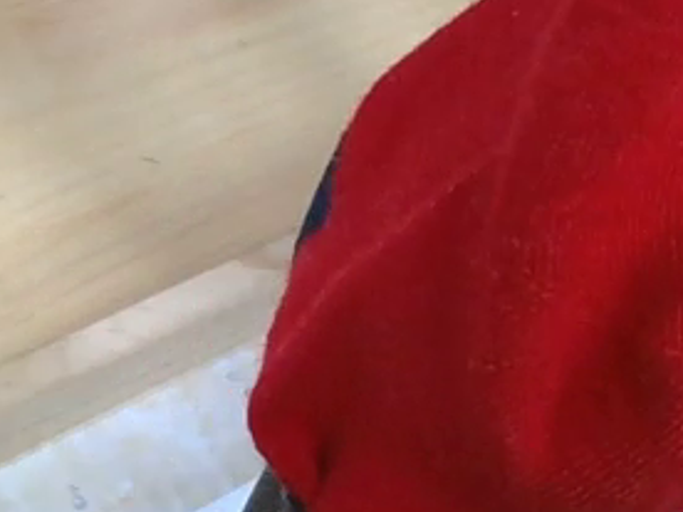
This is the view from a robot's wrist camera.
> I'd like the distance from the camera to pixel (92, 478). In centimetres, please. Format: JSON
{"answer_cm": 39.5}
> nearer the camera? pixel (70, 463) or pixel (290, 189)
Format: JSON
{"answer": "pixel (70, 463)"}
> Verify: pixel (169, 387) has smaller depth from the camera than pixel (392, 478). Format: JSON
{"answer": false}
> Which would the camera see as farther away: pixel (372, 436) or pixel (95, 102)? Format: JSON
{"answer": "pixel (95, 102)"}
